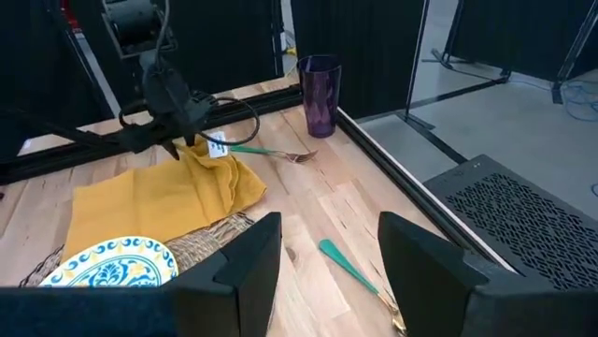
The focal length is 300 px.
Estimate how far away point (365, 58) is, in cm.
171.8
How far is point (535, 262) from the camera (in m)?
0.569
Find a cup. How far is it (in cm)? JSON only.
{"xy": [319, 94], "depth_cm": 62.0}
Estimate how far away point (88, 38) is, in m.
1.181
